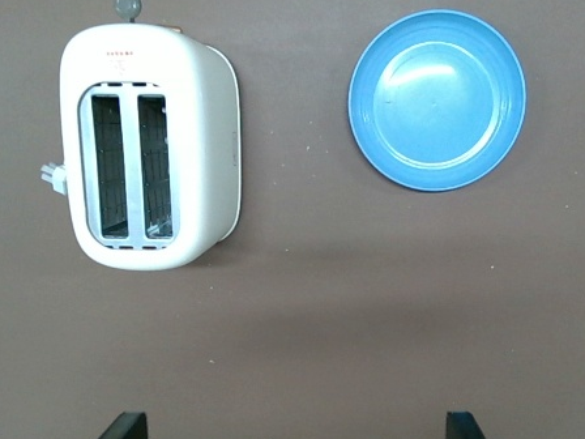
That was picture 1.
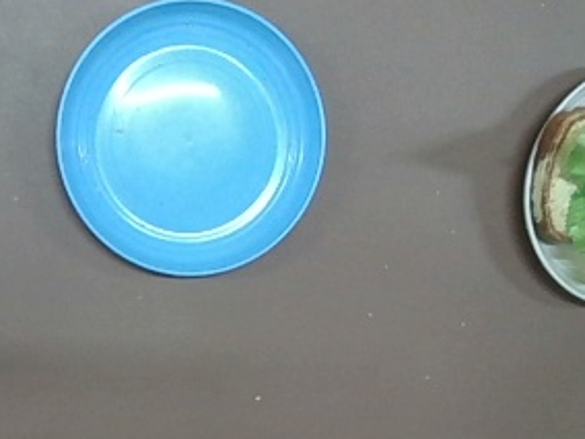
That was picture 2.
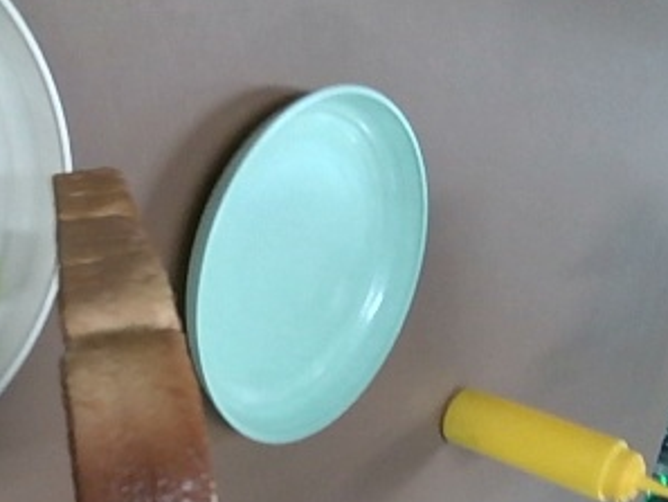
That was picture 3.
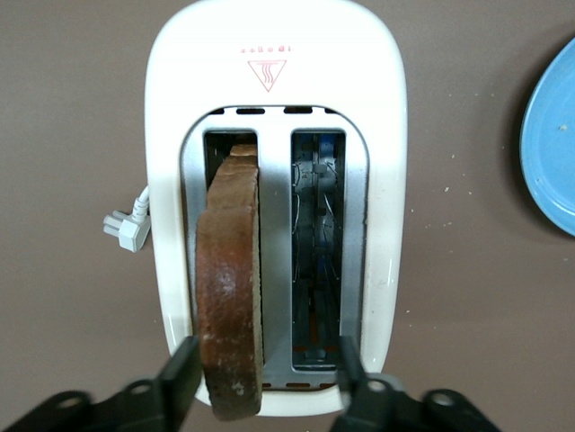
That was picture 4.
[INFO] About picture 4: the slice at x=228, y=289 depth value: 118 mm
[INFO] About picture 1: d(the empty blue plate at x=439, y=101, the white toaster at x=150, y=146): 323 mm
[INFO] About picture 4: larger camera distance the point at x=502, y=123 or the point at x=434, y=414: the point at x=502, y=123
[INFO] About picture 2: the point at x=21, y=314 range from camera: 583 mm
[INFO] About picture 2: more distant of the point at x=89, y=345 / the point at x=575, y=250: the point at x=575, y=250
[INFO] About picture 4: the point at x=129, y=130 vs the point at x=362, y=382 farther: the point at x=129, y=130
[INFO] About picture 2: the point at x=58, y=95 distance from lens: 583 mm
